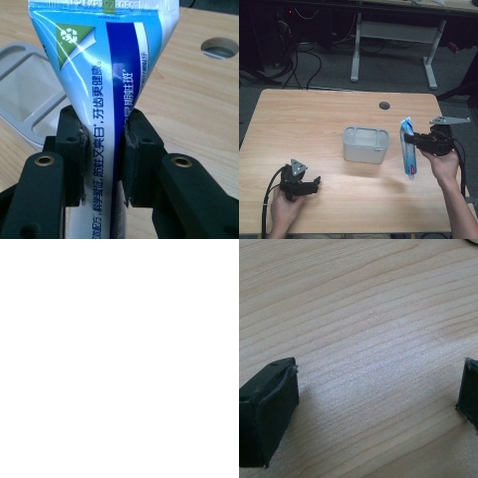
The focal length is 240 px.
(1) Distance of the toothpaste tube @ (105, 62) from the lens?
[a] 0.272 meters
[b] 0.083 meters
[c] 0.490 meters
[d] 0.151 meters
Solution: b
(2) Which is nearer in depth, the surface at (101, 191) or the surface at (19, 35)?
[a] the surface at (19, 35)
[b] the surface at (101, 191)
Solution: b
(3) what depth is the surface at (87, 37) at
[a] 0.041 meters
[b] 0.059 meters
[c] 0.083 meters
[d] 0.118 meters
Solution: c
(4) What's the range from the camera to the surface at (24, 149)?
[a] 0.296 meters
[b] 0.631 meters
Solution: a
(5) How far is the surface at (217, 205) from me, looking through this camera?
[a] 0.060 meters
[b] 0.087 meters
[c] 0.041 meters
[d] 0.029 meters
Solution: a
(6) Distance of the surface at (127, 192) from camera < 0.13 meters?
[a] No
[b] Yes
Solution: b
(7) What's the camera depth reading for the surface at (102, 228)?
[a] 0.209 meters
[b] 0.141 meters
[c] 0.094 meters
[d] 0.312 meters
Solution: c
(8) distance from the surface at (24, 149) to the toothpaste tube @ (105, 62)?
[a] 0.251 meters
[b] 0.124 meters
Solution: a
